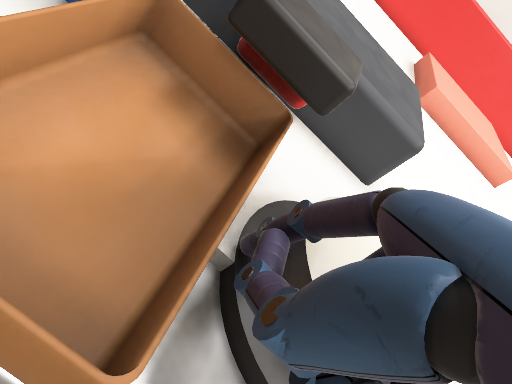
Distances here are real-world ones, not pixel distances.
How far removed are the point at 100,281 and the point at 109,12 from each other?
0.509 ft

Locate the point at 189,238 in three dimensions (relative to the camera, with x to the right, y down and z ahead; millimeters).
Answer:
(-37, 26, 208)

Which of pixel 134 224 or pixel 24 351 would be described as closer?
pixel 24 351

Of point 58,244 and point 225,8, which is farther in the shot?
point 225,8

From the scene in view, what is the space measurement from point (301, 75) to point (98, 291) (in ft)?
0.547

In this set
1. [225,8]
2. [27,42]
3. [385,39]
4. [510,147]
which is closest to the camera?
[27,42]

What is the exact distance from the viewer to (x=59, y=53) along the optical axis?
208 millimetres

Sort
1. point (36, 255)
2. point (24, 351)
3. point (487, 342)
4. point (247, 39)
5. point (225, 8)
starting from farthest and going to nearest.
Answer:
point (225, 8) → point (247, 39) → point (36, 255) → point (24, 351) → point (487, 342)

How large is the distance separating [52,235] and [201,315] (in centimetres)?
9.0

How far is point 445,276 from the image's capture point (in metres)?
0.081

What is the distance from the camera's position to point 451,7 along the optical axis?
1.173 metres

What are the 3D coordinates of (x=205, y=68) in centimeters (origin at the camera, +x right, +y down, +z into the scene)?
(-3.8, -9.2, 28.0)

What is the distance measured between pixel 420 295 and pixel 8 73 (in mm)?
204

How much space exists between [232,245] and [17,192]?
0.387 feet

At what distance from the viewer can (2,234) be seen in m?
0.150

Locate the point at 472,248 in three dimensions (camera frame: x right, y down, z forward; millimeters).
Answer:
(48, 13, 83)

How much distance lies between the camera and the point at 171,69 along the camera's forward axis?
0.932ft

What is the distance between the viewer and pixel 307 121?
38.8cm

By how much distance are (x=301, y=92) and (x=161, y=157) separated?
9.7cm

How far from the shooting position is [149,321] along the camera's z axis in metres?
0.146

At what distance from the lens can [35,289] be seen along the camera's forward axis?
5.79 inches

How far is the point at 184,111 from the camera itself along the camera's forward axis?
267 mm
